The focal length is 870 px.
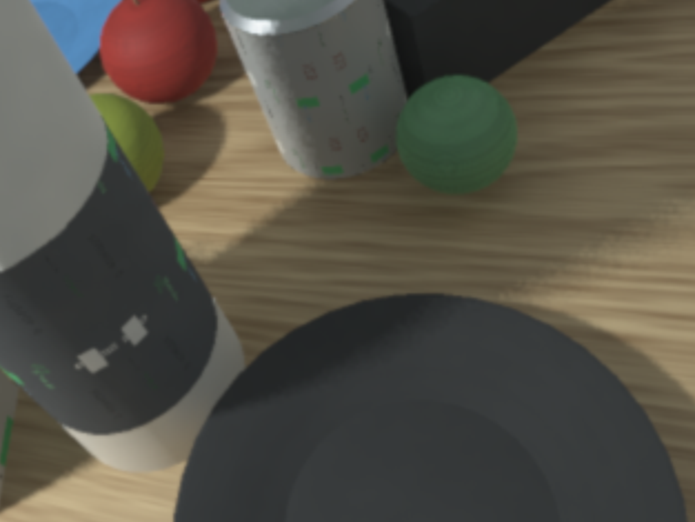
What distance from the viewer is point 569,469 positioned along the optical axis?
0.347 meters

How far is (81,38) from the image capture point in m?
0.581

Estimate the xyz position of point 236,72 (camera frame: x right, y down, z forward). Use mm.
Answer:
(-69, -118, 534)

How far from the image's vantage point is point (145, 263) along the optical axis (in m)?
0.312

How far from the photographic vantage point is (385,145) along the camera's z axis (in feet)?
1.480

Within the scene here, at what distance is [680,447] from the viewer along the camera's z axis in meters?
0.351

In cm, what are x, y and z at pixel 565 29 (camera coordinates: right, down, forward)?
(11.8, -12.7, 48.7)

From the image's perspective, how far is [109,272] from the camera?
0.296 meters

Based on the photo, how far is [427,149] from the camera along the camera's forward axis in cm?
40.4

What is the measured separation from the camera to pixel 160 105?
1.745ft

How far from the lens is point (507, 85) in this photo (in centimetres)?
47.6
